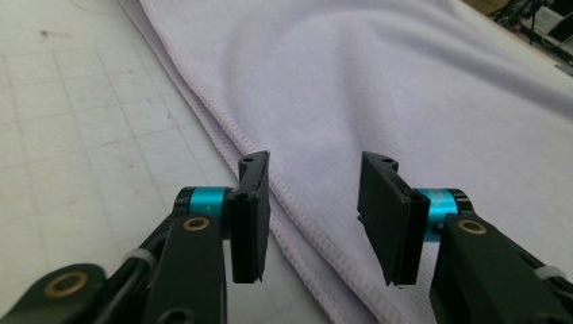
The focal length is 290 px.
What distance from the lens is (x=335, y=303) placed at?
92 millimetres

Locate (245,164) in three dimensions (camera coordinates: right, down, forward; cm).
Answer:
(-1.3, 0.1, 8.9)

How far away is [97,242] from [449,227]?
0.112 meters

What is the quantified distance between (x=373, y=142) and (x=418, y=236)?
0.107 meters

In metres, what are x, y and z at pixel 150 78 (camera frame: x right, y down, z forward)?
(-0.075, -0.046, 0.161)

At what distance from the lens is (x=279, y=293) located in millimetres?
108

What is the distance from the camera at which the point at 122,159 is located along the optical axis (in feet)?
0.413

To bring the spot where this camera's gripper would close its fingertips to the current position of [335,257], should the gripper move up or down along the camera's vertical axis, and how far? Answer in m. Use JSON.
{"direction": "down", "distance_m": 0.024}

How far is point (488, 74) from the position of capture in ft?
0.931

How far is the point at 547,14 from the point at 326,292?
350.3 cm

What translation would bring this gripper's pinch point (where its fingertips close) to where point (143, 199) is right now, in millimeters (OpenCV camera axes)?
(-67, 8, 4)

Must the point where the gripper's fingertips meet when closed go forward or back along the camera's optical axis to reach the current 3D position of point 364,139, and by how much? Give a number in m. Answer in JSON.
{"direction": "forward", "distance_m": 0.058}

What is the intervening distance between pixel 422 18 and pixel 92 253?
362 mm

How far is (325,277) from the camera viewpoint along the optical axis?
9.7 centimetres

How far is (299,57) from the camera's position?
20.6 centimetres

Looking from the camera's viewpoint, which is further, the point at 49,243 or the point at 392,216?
the point at 49,243

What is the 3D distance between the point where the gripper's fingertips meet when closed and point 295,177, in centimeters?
1.9

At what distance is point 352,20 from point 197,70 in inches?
6.17

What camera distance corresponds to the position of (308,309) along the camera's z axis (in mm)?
107

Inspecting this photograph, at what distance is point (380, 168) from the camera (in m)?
0.089

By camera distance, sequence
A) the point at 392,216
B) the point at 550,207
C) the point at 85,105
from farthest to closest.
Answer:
the point at 550,207 > the point at 85,105 > the point at 392,216

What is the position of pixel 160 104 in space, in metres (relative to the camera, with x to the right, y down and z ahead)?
(-0.066, -0.030, 0.151)

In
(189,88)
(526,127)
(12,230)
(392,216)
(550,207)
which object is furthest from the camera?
(526,127)

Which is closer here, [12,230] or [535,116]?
[12,230]

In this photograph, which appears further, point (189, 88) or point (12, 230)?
point (189, 88)

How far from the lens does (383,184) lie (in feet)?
0.276
